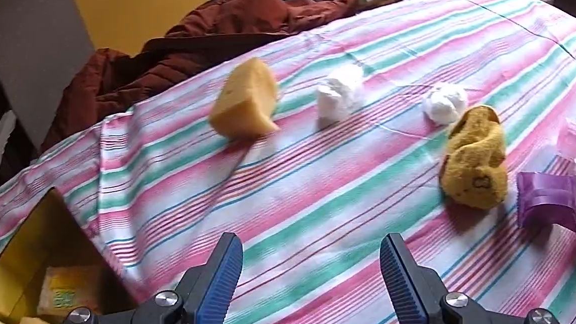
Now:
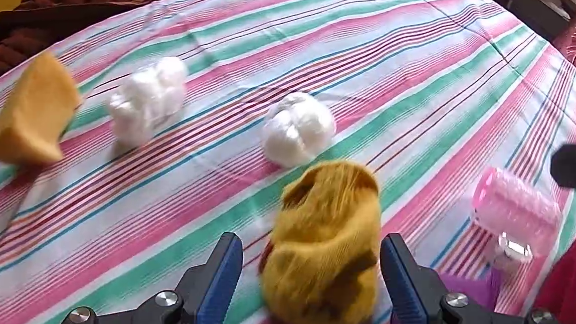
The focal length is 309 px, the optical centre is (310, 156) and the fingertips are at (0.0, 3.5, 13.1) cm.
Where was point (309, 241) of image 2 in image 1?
[471, 142]
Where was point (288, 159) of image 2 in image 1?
[446, 117]
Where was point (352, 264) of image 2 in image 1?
[495, 153]
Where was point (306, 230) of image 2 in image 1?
[468, 139]
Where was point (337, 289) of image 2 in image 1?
[491, 167]
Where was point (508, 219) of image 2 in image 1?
out of view
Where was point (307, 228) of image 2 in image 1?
[469, 138]
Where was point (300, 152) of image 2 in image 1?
[453, 112]
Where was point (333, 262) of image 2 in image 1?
[487, 149]
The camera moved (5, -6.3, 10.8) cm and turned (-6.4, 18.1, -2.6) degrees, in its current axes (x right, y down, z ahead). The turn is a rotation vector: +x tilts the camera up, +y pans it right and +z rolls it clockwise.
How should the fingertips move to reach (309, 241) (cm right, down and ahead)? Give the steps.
In image 1: (471, 142)
Lens distortion: noticeable, but triangulation still works here
With the camera's turn undone = (471, 142) rotated by (6.4, -18.1, 2.6) degrees = (363, 115)
Shift in y = 115 - 241 = -126 px
Pixels from centre = 115 - 156 = -41 px
Depth = (focal length * move down - pixels from centre * move ahead) / shift = (309 * (-6.3) - (-41) * 10.8) / (-126) = (-1946.7 - (-442.8)) / (-126) = -1503.9 / (-126) = 11.9 cm
Right of the camera = (x - centre x) * depth / focal length = (309 - 310) * 11.9 / 309 = 0.0 cm
Down from the camera = (y - centre y) * depth / focal length = (241 - 156) * 11.9 / 309 = 3.3 cm
Offset = (right, down, depth) - fingertips = (0.0, 3.3, 11.9) - (0.0, 3.5, 13.1) = (0.0, -0.2, -1.2) cm
Between the fingers? yes
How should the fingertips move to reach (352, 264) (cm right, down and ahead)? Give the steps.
In image 1: (495, 153)
Lens distortion: noticeable, but triangulation still works here
With the camera's turn undone = (495, 153) rotated by (6.4, -18.1, 2.6) degrees = (382, 126)
Shift in y = 126 - 264 = -138 px
Pixels from centre = 126 - 156 = -30 px
Depth = (focal length * move down - pixels from centre * move ahead) / shift = (309 * (-6.3) - (-30) * 10.8) / (-138) = (-1946.7 - (-324)) / (-138) = -1622.7 / (-138) = 11.8 cm
Right of the camera ≈ 1.7 cm
Down from the camera ≈ 4.3 cm
Offset = (right, down, depth) - fingertips = (1.7, 4.3, 11.8) - (0.0, 3.5, 13.1) = (1.7, 0.8, -1.3) cm
Between the fingers? yes
